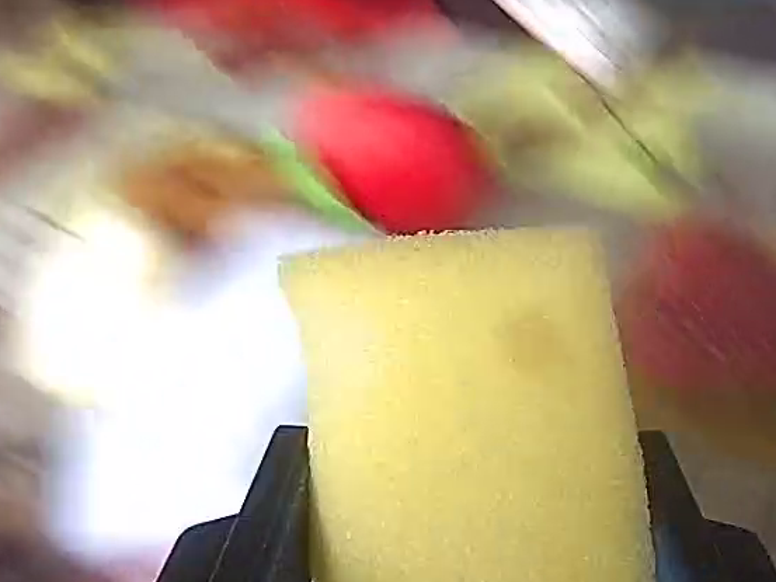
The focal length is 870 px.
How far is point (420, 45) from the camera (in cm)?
47.0
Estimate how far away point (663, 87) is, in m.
0.38
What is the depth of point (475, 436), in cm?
9.9
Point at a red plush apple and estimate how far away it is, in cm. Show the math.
Pixel: (402, 159)
Opposite edges: (350, 203), (432, 105)
Span in the image = sqrt((432 - 350)**2 + (203 - 105)**2) = 128 px
Physical span ~ 4.1 cm
Distance from the camera = focal length * physical span / span in the image = 870 * 4.1 / 128 = 27.9 cm
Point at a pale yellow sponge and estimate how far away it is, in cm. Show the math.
Pixel: (479, 494)
Opposite edges: (312, 475), (635, 440)
Span in the image = sqrt((635 - 312)**2 + (475 - 440)**2) = 325 px
Physical span ~ 3.8 cm
Distance from the camera = focal length * physical span / span in the image = 870 * 3.8 / 325 = 10.2 cm
